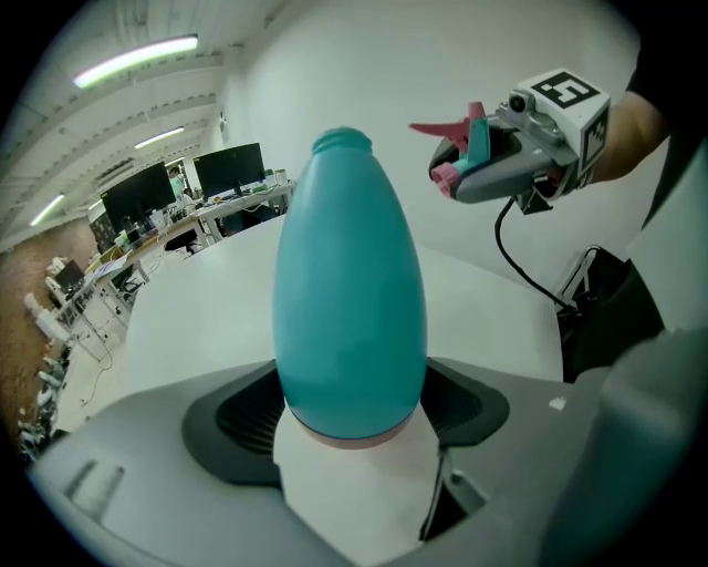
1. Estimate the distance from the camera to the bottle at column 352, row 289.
The bottle at column 352, row 289 has a depth from the camera of 2.0in.
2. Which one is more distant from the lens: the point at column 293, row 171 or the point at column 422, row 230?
Between the point at column 293, row 171 and the point at column 422, row 230, the one lying at greater depth is the point at column 293, row 171.
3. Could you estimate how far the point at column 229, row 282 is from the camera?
The depth of the point at column 229, row 282 is 11.1in.
